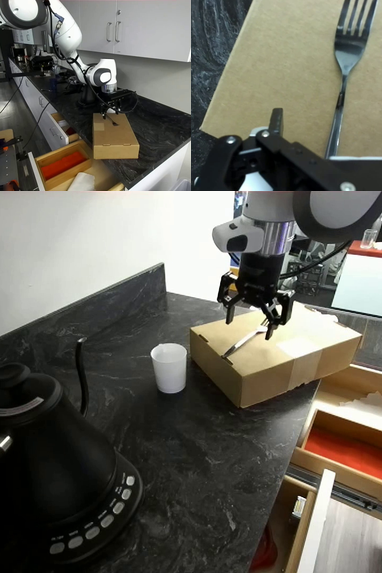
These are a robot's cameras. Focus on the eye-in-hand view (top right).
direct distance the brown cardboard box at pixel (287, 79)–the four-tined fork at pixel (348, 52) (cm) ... 5.7
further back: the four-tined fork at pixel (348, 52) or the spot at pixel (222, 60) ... spot at pixel (222, 60)
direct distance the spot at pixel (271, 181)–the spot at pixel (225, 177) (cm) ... 3.3
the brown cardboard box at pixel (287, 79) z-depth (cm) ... 17.5
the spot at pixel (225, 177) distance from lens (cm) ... 8.3
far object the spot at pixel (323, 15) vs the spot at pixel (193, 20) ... spot at pixel (193, 20)
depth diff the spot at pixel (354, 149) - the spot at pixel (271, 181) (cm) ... 7.8
